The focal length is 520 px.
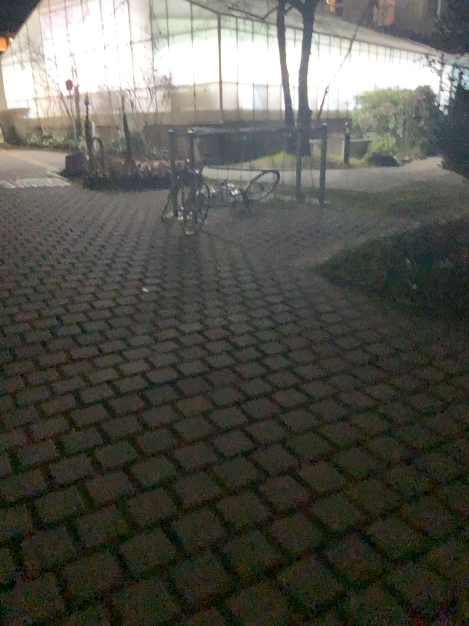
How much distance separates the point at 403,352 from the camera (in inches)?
136

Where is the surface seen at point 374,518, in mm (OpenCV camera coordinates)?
(537, 813, 2002)

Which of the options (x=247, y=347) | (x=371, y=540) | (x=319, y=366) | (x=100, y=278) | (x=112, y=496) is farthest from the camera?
(x=100, y=278)

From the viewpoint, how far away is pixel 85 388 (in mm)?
2951

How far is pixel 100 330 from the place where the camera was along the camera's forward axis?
376cm

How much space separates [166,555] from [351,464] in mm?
925

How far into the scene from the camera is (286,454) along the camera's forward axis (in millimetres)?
2385

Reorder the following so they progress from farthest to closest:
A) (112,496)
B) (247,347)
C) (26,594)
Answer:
(247,347)
(112,496)
(26,594)

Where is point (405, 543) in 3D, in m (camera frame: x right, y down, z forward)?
(0.62, 0.85, 1.89)

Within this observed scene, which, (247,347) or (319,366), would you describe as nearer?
(319,366)

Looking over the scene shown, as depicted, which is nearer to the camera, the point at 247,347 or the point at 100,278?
the point at 247,347

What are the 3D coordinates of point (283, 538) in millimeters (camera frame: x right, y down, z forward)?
(181, 842, 1900)

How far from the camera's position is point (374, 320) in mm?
3953

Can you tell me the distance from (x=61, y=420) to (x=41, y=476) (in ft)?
1.47

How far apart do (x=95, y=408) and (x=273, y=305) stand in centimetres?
191

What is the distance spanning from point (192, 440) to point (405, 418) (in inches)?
43.3

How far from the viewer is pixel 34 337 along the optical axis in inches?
143

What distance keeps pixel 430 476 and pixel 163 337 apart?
2.00m

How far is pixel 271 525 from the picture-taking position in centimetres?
196

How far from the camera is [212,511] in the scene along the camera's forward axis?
203cm

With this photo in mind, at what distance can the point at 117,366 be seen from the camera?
321 cm

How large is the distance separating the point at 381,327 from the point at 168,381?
1.68m

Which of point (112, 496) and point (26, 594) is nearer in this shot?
point (26, 594)
